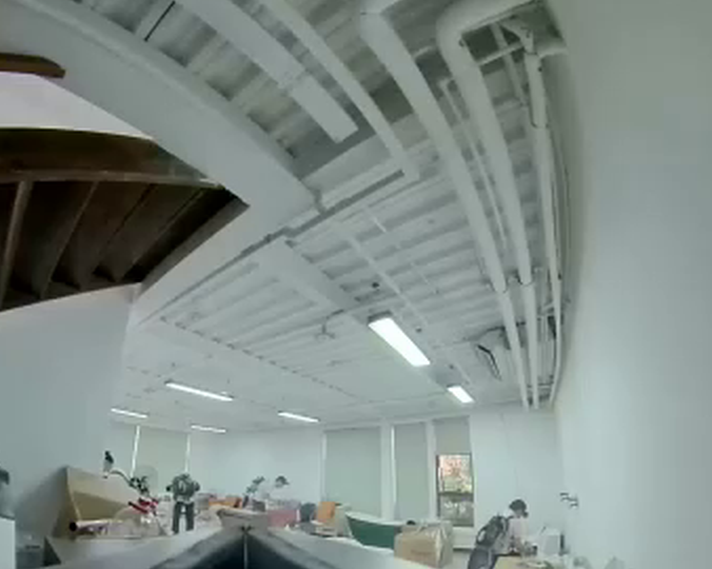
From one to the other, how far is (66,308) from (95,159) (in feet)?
4.246

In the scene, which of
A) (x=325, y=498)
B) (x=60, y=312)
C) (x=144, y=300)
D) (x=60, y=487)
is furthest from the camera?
(x=325, y=498)

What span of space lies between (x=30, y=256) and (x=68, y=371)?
0.794 m

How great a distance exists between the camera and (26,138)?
625 mm

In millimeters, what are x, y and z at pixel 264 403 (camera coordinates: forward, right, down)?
(5177, -1553, 2076)

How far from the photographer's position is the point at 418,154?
5.437 ft

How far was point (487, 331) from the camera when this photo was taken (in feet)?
11.078

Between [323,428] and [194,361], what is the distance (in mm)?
3163

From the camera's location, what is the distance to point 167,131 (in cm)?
107.7

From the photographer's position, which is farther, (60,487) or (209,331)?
(209,331)

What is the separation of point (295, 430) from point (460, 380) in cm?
330.9

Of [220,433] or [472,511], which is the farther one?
[220,433]

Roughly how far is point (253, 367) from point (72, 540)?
320.6cm

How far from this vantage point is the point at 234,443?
210.70 inches

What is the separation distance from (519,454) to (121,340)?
5685 millimetres

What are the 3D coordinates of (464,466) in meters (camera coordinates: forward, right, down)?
(4.885, 1.979, 2.857)

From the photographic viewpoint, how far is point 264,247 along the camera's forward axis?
171.4 cm

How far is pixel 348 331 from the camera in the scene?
327.1cm

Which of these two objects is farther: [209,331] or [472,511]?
[472,511]

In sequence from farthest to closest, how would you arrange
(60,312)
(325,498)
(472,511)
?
(325,498), (472,511), (60,312)

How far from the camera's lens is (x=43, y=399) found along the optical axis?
1.159 meters

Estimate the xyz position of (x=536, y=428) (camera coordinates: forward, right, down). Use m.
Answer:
(4.806, 3.026, 2.083)

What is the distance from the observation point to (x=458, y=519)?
4.446 metres
